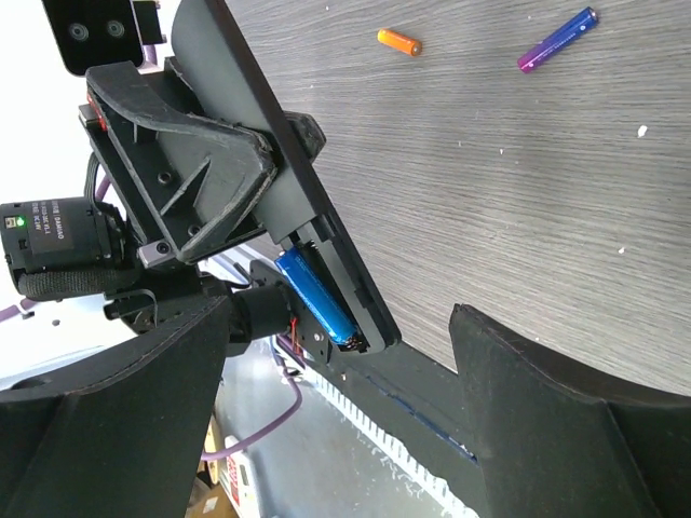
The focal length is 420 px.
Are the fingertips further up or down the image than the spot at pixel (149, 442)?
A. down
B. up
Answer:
B.
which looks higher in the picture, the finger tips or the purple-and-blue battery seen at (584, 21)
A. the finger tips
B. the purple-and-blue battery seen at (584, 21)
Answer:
B.
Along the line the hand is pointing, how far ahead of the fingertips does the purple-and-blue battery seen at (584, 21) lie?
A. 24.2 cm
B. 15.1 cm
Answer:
B.
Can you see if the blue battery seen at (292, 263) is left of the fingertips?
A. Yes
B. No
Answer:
A.
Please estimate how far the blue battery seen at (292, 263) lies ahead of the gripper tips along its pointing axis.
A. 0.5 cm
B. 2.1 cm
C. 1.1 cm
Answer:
B.
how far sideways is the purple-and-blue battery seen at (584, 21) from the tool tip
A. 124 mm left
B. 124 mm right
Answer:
B.
